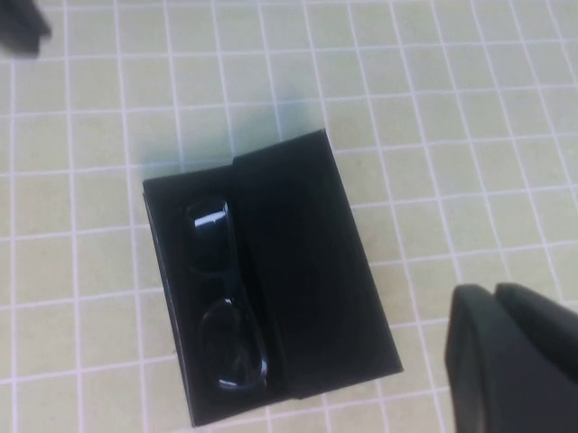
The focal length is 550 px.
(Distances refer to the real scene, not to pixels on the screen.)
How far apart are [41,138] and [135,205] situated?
0.09 meters

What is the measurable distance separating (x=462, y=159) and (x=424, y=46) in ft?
0.38

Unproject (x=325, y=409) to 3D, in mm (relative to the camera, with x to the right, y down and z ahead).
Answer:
(27, 127, 386)

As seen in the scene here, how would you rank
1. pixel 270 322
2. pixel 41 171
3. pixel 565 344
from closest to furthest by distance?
1. pixel 565 344
2. pixel 270 322
3. pixel 41 171

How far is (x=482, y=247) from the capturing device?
0.45m

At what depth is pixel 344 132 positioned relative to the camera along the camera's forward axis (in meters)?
0.47

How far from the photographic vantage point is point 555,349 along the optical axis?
83mm

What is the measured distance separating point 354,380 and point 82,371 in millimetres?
179

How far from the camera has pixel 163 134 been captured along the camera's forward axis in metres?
0.43

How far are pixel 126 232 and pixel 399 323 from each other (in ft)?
0.70

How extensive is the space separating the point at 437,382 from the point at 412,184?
0.16m

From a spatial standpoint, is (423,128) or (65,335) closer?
(65,335)

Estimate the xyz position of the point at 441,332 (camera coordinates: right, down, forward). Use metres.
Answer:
(0.117, 0.080, 0.420)

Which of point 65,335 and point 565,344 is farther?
point 65,335

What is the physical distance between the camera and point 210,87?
0.46m

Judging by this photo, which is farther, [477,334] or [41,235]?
[41,235]

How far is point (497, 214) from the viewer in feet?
1.52

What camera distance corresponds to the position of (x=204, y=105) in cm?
45.0

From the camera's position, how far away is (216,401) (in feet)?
1.11

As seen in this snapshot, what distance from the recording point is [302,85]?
1.551ft

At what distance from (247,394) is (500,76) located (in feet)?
1.23

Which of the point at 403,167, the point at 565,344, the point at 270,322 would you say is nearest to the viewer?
the point at 565,344

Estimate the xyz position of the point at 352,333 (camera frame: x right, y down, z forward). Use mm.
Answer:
(41, 66, 344)
